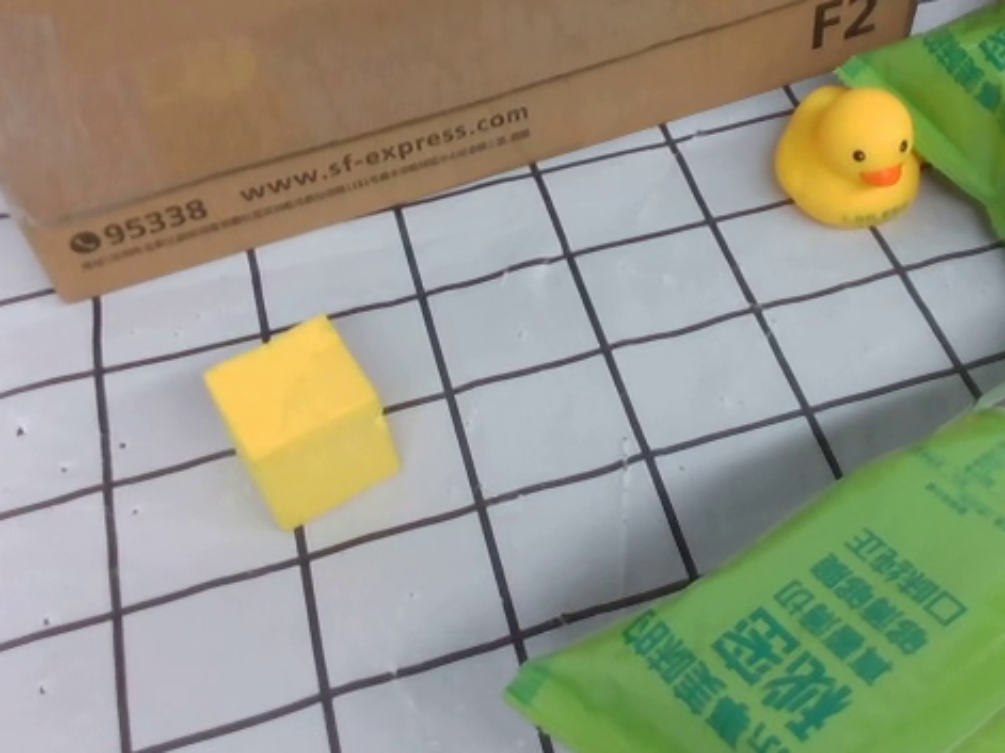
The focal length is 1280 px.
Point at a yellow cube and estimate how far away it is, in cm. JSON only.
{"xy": [299, 406], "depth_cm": 33.4}
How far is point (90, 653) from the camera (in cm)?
32.8
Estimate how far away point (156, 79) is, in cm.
35.1
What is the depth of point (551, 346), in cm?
38.9
